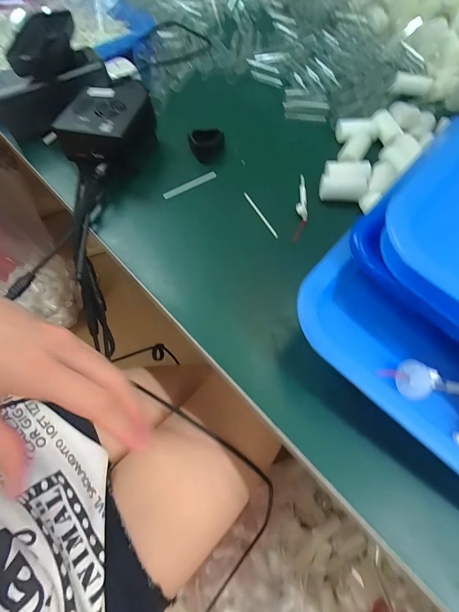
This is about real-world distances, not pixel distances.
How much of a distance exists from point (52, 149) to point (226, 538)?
64.5cm

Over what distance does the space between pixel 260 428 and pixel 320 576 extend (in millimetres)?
247

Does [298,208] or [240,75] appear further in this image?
[240,75]

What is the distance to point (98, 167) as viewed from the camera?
31.2cm

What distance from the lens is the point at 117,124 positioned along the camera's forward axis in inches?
11.78

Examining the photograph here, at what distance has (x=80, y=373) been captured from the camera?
176mm

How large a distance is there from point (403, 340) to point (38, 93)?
432 mm

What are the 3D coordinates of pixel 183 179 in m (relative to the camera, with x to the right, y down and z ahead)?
(-0.047, -0.129, 0.317)

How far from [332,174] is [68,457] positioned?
40.0cm

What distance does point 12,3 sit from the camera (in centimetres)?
46.7

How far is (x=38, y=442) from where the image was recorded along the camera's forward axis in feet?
1.106

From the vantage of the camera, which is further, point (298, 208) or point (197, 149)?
point (197, 149)

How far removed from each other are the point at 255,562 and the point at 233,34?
0.800m

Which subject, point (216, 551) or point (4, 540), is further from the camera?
point (216, 551)

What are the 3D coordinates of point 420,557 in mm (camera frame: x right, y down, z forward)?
(132, 174, 215)

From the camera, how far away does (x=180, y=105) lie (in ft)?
1.253

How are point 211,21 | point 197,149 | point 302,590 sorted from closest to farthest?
point 197,149
point 302,590
point 211,21

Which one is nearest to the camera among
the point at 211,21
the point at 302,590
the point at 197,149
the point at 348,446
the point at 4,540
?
the point at 348,446

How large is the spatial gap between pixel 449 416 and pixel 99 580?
330 millimetres

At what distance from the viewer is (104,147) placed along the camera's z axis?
0.298 meters

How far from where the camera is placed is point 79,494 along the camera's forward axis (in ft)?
1.050

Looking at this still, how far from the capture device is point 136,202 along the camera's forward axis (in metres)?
0.320

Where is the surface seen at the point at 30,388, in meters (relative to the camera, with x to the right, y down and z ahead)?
(-0.104, 0.043, 0.162)
